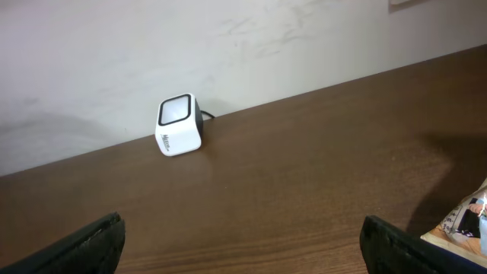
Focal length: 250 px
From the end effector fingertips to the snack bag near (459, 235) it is 21.3 centimeters.
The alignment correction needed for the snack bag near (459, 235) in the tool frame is 17.9 centimeters to the right and 8.7 centimeters down.
